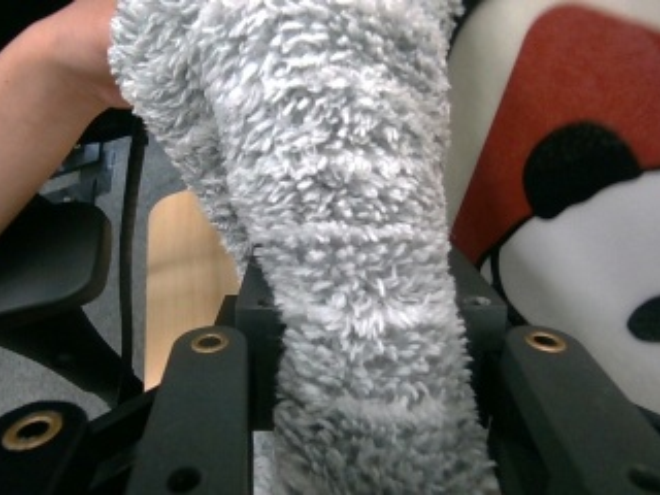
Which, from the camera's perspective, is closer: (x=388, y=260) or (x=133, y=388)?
(x=388, y=260)

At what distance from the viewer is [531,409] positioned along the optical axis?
62mm

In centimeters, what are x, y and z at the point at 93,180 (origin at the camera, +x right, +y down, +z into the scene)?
(-76.2, -21.6, 141.3)

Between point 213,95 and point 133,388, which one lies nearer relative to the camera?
point 213,95

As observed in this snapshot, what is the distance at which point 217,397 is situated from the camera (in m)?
0.060

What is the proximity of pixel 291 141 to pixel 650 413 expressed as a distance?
69mm

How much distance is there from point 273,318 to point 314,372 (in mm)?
12

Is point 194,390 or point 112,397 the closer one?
point 194,390

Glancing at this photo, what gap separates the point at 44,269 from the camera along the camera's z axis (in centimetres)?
29.4

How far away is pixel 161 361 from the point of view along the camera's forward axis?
0.364m

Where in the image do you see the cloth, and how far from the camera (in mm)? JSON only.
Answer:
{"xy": [343, 269], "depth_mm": 73}

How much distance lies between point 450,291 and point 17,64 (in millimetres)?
272

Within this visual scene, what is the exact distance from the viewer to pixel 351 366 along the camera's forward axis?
0.235 ft

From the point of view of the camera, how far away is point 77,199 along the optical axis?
138.9 cm

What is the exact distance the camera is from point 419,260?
0.245 ft

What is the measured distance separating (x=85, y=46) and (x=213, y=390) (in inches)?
9.28

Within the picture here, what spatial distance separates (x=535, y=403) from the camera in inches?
2.41

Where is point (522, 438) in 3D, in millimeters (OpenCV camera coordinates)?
(27, 27, 64)
